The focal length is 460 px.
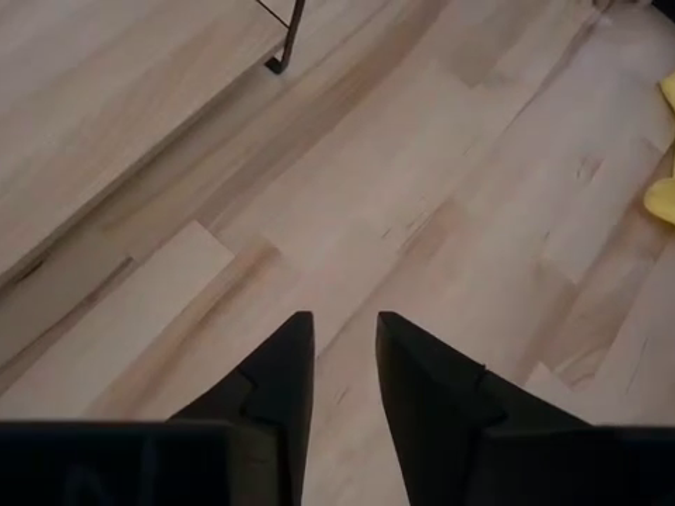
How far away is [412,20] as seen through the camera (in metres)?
0.439

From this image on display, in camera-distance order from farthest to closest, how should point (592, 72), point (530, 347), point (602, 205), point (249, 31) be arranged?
1. point (592, 72)
2. point (602, 205)
3. point (530, 347)
4. point (249, 31)

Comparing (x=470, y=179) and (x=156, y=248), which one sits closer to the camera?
(x=156, y=248)

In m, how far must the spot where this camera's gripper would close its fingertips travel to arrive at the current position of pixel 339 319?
0.234

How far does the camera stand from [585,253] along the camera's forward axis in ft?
1.381

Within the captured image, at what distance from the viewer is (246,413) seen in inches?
2.35

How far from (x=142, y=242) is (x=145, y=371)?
90mm

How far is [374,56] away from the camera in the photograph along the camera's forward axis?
41.5cm

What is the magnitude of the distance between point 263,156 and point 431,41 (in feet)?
0.681

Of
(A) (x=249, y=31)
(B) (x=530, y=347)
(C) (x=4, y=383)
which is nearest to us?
(C) (x=4, y=383)

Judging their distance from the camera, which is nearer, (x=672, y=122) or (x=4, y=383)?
(x=4, y=383)

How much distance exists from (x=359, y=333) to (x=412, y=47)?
0.893 feet

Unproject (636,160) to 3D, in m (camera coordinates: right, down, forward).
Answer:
(0.295, -0.091, 0.470)

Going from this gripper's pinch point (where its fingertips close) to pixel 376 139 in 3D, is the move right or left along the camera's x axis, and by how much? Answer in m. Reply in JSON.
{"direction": "right", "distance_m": 0.030}

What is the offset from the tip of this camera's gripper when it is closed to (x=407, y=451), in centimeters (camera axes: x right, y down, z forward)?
(1.0, 1.7, -2.5)

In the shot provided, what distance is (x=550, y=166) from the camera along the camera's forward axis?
437mm

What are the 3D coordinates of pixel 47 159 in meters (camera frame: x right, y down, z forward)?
(-0.180, -0.058, 0.269)

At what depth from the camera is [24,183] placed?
0.262 m

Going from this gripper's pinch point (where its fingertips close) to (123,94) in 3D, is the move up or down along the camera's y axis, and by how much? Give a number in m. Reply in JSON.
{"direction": "up", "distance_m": 0.125}

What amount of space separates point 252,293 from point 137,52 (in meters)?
0.185

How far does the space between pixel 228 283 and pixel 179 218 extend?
0.060 m

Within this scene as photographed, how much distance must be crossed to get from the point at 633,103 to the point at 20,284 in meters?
0.583

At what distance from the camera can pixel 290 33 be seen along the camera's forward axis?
1.138 feet

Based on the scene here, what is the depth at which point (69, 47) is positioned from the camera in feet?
0.955

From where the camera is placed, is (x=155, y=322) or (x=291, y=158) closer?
(x=155, y=322)

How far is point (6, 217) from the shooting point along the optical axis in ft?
0.835

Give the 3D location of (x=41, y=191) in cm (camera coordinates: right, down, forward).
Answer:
(-18.0, -3.7, 26.4)
